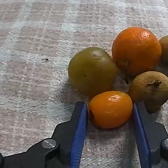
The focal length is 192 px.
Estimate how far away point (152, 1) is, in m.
0.213
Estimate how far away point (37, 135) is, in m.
0.109
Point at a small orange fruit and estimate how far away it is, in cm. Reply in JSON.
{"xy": [110, 109], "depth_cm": 11.1}
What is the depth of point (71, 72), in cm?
12.5
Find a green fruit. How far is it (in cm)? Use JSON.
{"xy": [92, 71], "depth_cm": 12.1}
